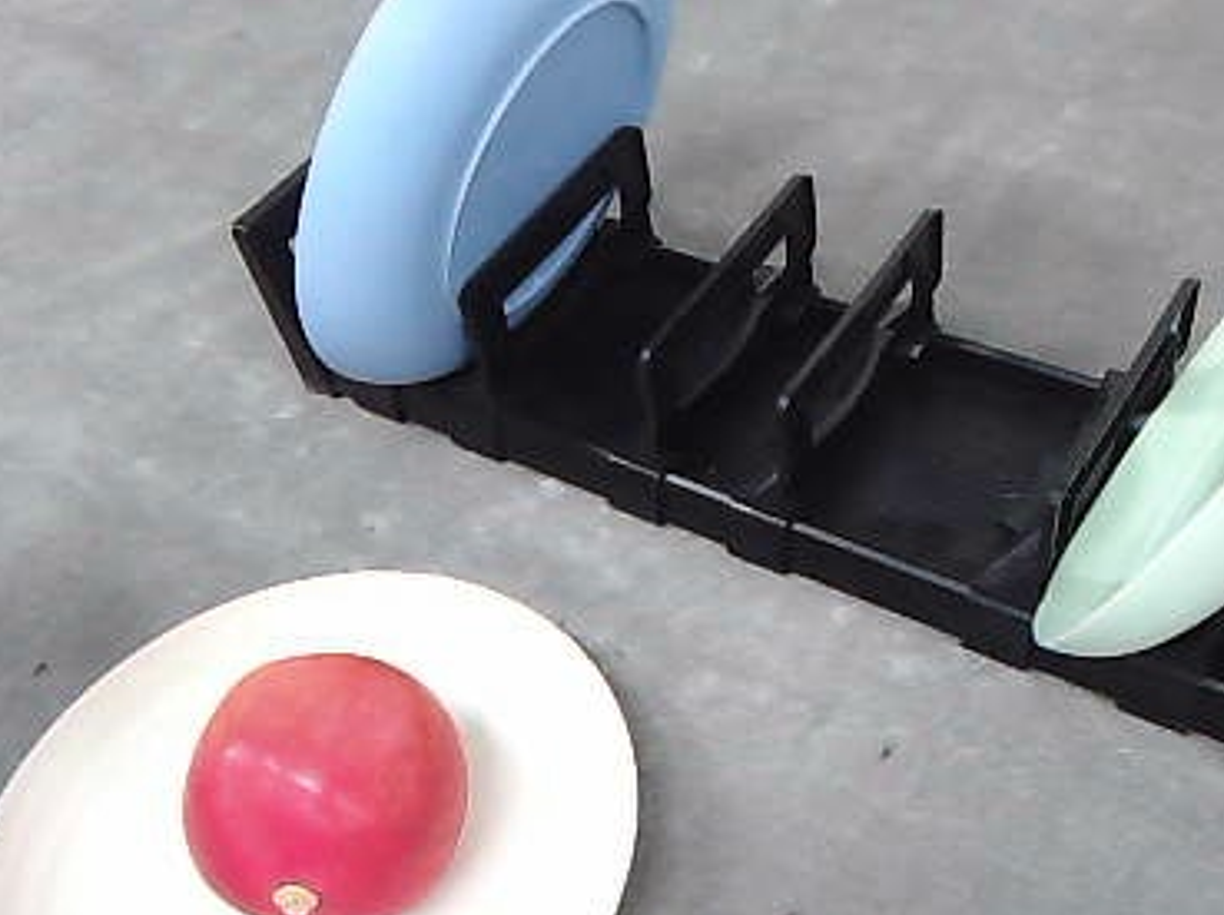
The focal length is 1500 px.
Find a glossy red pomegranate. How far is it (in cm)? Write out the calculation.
Location: (326, 800)
Edge pixels: (187, 790), (466, 790)
Size in the image = 466 - 187 = 279 px
Real size ≈ 7.6 cm
Distance from the camera = focal length · real size / size in the image = 1500 · 7.6 / 279 = 40.9 cm
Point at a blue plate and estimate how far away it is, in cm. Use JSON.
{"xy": [509, 51], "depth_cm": 45.5}
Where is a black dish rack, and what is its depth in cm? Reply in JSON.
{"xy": [893, 459], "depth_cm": 53.8}
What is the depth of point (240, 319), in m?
0.640
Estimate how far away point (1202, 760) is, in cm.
45.5
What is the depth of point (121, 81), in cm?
76.9
